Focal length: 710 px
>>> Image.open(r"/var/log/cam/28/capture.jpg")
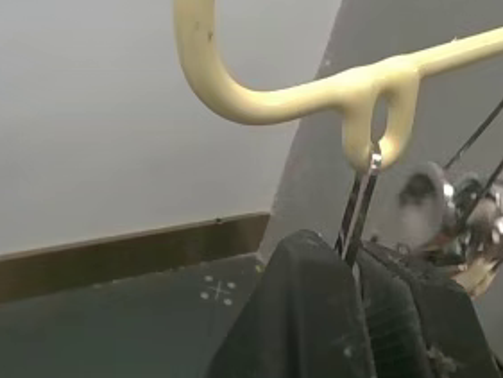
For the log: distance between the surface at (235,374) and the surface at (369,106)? Approx. 50 mm
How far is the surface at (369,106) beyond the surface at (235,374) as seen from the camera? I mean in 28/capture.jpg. Approx. 35 mm
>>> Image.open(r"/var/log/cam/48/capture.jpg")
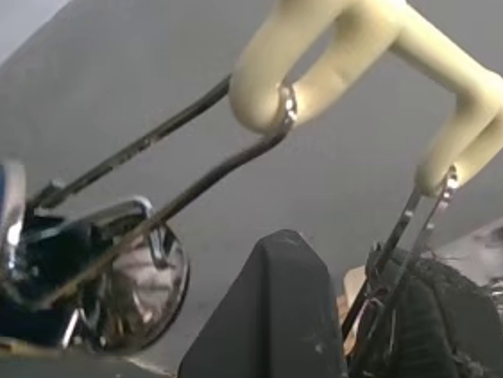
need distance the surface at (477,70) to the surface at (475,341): Approx. 63 mm
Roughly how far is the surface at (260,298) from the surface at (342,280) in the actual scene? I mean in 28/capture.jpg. Approx. 9 mm
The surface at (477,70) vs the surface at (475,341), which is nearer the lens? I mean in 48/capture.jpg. The surface at (475,341)
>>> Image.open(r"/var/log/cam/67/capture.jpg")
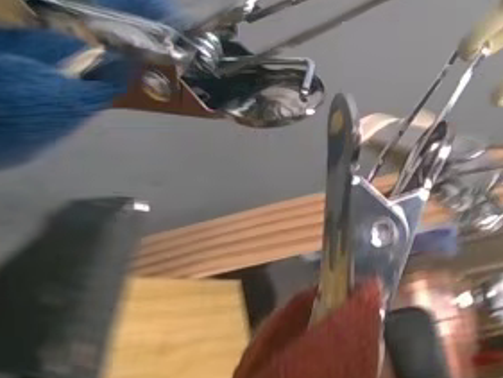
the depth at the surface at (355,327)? Approx. 105 mm
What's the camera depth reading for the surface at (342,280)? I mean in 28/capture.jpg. Approx. 76 mm
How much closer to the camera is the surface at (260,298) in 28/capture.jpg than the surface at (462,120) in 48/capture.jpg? 49 mm
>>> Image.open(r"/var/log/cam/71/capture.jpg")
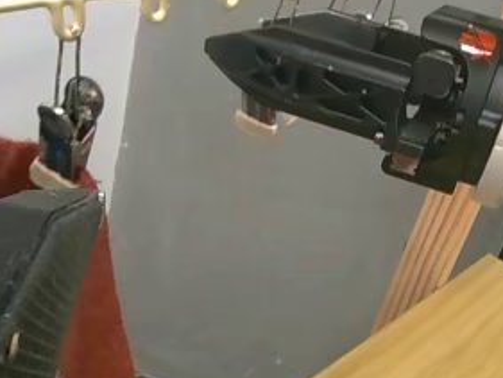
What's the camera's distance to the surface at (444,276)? Approx. 679 mm
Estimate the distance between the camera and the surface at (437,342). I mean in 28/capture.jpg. Approx. 70 mm
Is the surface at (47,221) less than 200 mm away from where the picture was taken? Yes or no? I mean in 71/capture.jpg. Yes
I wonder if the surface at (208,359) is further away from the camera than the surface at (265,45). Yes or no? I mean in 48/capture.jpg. No
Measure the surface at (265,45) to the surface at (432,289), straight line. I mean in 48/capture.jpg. Approx. 42 mm
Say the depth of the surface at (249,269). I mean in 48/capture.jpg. Approx. 82 mm
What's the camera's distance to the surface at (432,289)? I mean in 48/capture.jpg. Approx. 79 mm
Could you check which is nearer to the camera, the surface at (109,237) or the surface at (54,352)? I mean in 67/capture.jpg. The surface at (54,352)
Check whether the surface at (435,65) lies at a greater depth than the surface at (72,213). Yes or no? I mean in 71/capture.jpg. Yes
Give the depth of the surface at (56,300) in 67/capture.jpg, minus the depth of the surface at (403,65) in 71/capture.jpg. -161 mm
